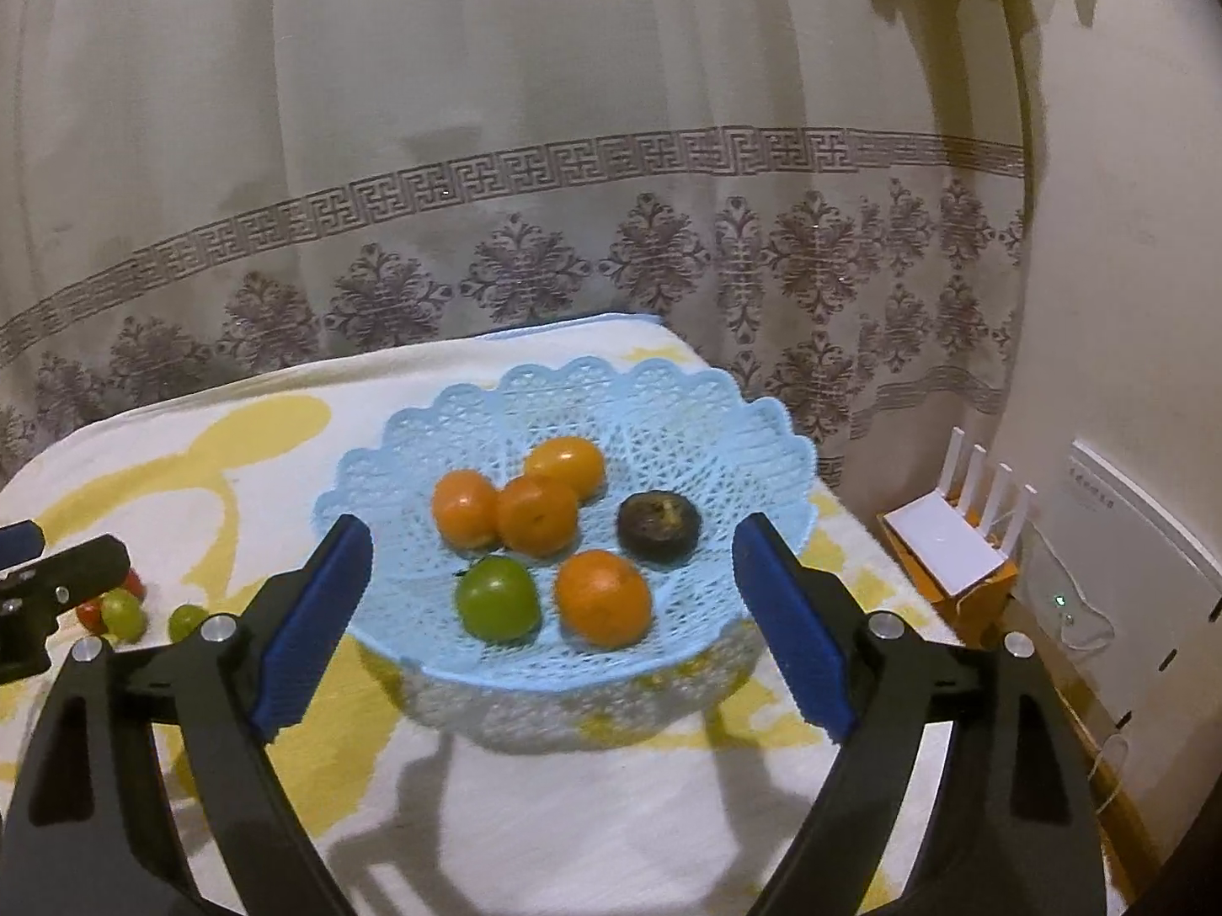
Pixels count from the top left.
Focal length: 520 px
Give your best guess for how wide the dark fruit @ (657,524) is.
Options: 78 mm | 38 mm | 160 mm | 330 mm
=> 38 mm
Can you estimate how far the white router @ (950,531) is from the light blue lattice basket @ (739,439)?
Options: 360 mm | 788 mm
=> 788 mm
Tell which is farther away: the green fruit @ (497,599) or the light blue lattice basket.
Options: the light blue lattice basket | the green fruit
=> the light blue lattice basket
How far does the dark fruit @ (657,524) lie from the point of view of this shot?
Options: 216 mm | 134 mm
=> 216 mm
dist the dark fruit @ (657,524) to the green fruit @ (497,599)?
Options: 155 mm | 76 mm | 109 mm
=> 76 mm
